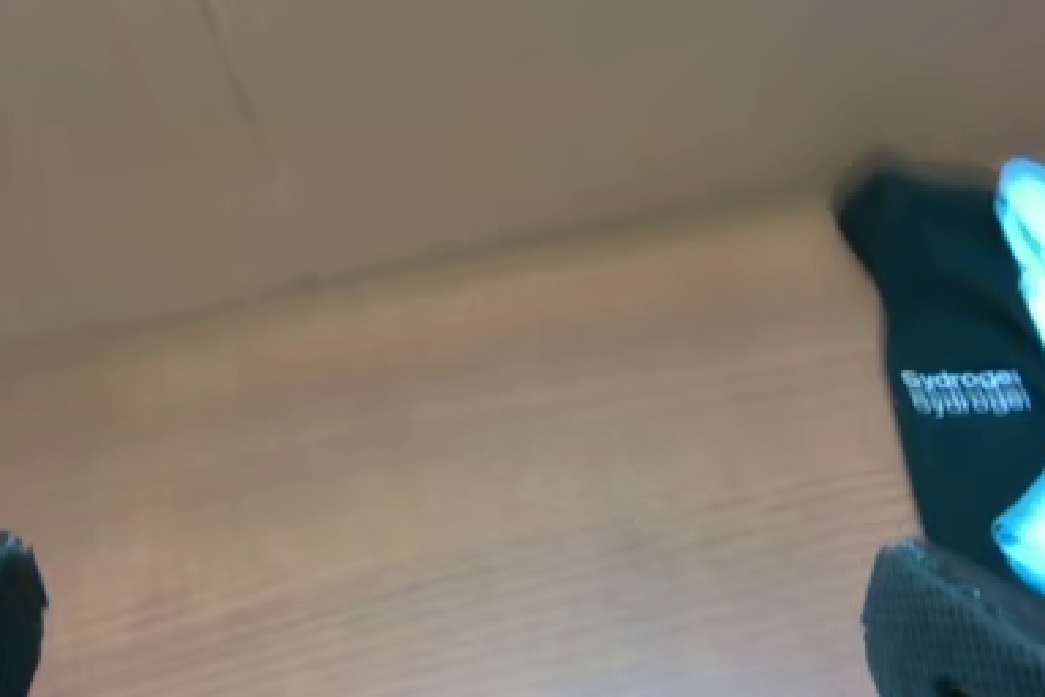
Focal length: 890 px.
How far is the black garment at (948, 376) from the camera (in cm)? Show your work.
Real size ≈ 8.6 cm
Edge pixels: (891, 392), (1043, 350)
Size in the image = sqrt((1043 - 891)^2 + (392 - 350)^2) = 158 px
Distance = focal length * real size / size in the image = 890 * 8.6 / 158 = 48.4 cm
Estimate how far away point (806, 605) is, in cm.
42.4
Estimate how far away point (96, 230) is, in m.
0.64
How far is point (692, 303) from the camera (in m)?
0.61
